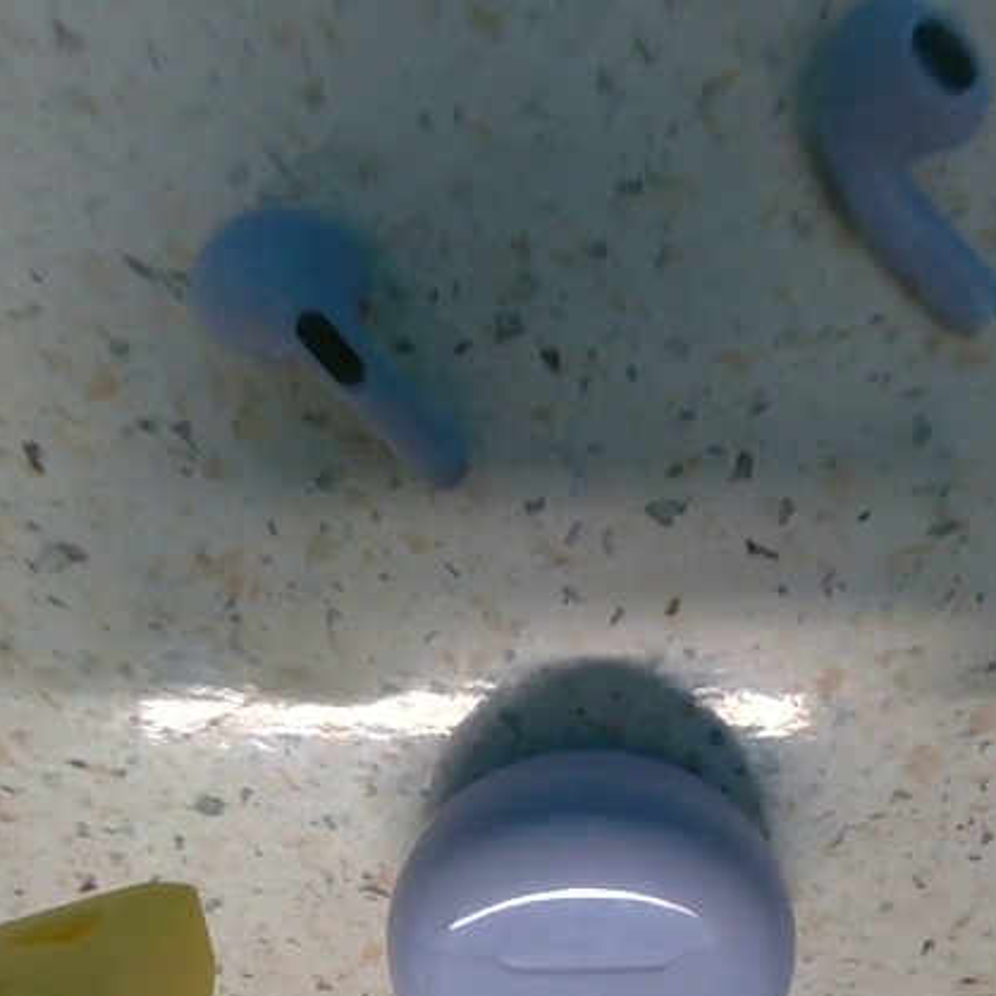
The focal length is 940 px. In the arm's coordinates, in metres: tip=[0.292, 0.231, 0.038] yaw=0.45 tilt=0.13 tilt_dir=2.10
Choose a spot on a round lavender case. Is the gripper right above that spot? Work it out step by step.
Round lavender case: pixel (593, 944)
Spot straight below the gripper: (605, 875)
Offset right in the image ≈ -0.001 m
Offset up in the image ≈ -0.009 m
Image right, in the arm's axes = (cos(yaw), sin(yaw)) = (cos(0.45), sin(0.45)) = (0.900, 0.435)
Image up, in the arm's axes = (-sin(yaw), cos(yaw)) = (-0.435, 0.900)
Move = offset right × image right + offset up × image up = -0.001 × (0.900, 0.435) + (-0.009) × (-0.435, 0.900) = (0.003, -0.009) m
Target = tip + move = (0.292, 0.231) + (0.003, -0.009) = (0.295, 0.222) m
Length of the move = √(0.003² + (-0.009)²) = 0.009 m
Lined up (within 0.02 m)? 0.009 < 0.02, so yes
